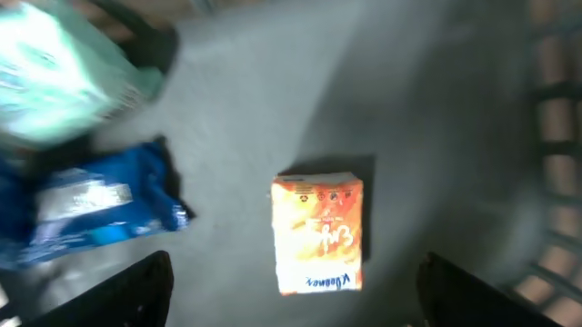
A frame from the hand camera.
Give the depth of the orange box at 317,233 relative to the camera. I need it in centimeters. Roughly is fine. 17
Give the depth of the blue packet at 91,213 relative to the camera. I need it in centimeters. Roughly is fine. 17
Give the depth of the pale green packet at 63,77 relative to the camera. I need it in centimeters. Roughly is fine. 13
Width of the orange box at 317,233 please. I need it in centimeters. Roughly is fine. 5
